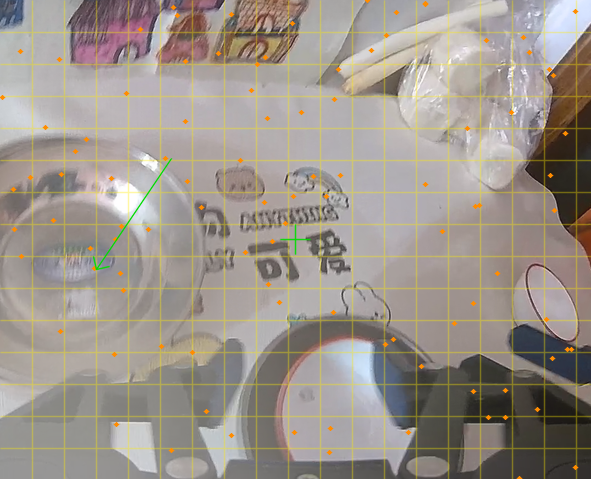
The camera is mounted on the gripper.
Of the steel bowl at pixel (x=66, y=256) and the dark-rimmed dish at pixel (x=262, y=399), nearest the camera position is the dark-rimmed dish.
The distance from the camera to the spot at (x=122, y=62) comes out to 33 centimeters.
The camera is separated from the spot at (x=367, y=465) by 6 centimeters.
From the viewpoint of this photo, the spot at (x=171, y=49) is 34 centimeters away.
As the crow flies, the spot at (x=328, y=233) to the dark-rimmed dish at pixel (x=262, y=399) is 17 centimeters.
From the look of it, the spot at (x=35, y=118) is 26 centimeters from the camera.
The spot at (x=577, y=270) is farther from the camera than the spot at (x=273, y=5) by 13 centimeters.
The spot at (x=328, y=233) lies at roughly 32 centimeters from the camera.
